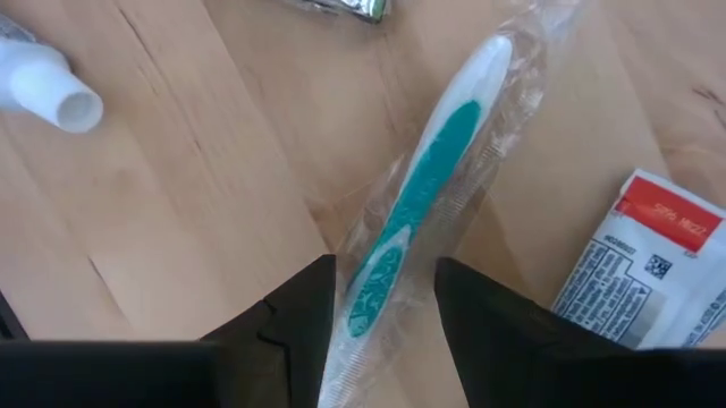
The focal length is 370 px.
Prompt: To drag a cursor across this photo from the toothpaste tube at column 651, row 261 to the wrapped teal-and-white toothbrush at column 425, row 194, which way would you move the mouse, left or right?
Response: left

Prompt: To line the wrapped teal-and-white toothbrush at column 425, row 194 up horizontally with the toothpaste tube at column 651, row 261 in the image, which way should it not slide, left or right?
Response: left

